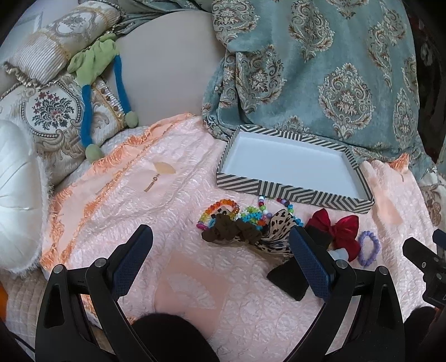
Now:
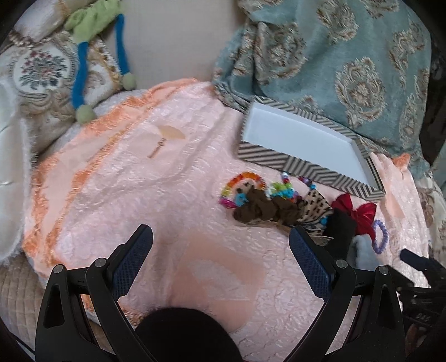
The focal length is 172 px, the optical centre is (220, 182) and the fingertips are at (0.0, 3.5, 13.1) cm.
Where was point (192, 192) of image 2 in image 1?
[173, 219]
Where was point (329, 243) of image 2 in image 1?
[291, 260]
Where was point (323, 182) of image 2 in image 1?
[301, 201]
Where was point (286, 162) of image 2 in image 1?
[259, 186]
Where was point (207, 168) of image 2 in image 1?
[188, 199]
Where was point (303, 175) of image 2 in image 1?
[279, 197]
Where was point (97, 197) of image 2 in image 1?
[103, 223]
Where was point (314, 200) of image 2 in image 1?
[283, 220]
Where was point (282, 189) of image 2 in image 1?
[253, 212]
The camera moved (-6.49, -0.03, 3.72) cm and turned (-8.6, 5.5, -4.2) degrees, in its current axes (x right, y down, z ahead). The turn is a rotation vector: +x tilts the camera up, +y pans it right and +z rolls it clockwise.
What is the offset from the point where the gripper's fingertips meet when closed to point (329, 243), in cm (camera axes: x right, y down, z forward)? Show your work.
Match in image 1: (291, 260)
Lens distortion: too large to triangulate
Depth by eye ≈ 16.9 cm
Right of the camera ≈ 13.2 cm
Down from the camera ≈ 7.4 cm
From the fingertips = (right, down, depth) − fingertips = (13.2, 7.4, 16.9) − (0.0, 3.5, 13.1) = (13.2, 3.9, 3.8) cm
Between the fingers? no
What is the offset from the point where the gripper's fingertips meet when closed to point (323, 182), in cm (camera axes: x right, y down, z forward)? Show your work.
Match in image 1: (301, 201)
Lens distortion: too large to triangulate
Depth by eye ≈ 26.8 cm
Right of the camera ≈ 18.4 cm
Down from the camera ≈ 0.0 cm
From the fingertips = (right, down, depth) − fingertips = (18.4, 0.0, 26.8) − (0.0, 3.5, 13.1) = (18.4, -3.5, 13.7) cm
Between the fingers? no
